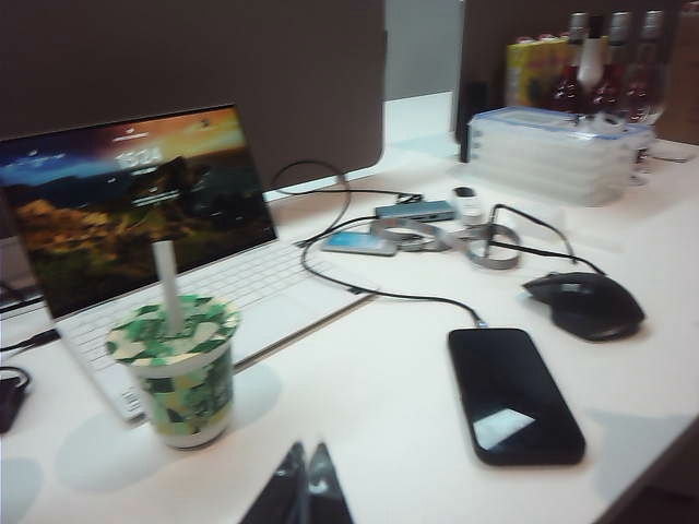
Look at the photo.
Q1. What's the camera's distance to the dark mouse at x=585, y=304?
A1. The distance between the lens and the dark mouse at x=585, y=304 is 49.9 cm.

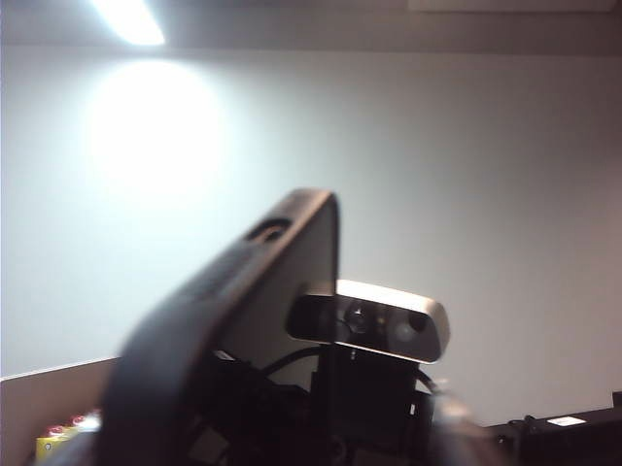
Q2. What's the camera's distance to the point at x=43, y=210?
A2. The distance between the lens and the point at x=43, y=210 is 203.3 cm.

